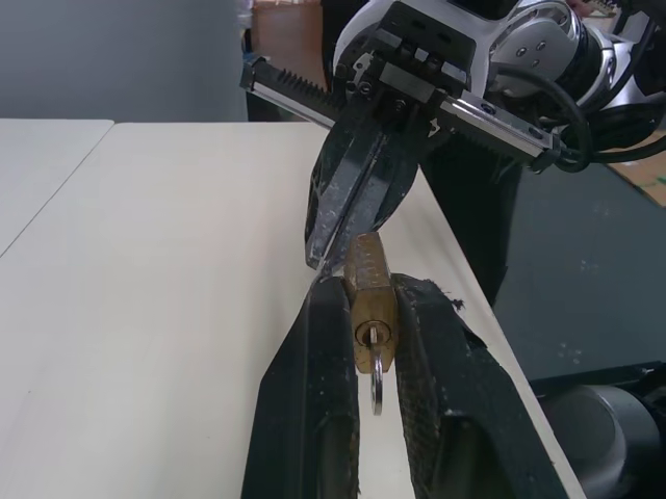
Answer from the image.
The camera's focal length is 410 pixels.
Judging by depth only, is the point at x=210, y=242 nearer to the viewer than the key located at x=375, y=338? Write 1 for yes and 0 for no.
0
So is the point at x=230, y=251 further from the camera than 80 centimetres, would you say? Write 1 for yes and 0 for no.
0
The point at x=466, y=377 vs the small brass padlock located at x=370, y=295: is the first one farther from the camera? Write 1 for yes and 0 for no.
0
